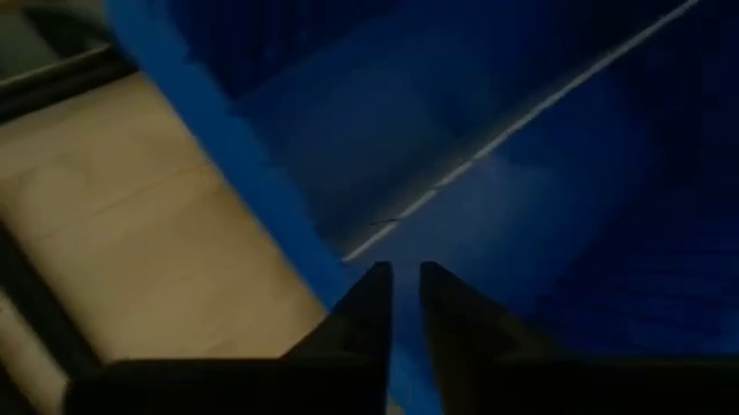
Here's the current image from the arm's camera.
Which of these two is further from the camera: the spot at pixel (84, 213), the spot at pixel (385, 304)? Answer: The spot at pixel (84, 213).
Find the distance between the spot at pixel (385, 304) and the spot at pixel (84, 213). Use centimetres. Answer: Around 34.4 cm.
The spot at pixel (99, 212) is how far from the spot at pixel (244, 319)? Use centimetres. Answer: Around 15.7 cm.
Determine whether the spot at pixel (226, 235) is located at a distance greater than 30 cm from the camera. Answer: Yes.
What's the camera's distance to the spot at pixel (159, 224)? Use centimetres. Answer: Around 33.4 cm.
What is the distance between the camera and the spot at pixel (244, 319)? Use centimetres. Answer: Around 35.6 cm.
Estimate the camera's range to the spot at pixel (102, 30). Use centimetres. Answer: Around 31.4 cm.
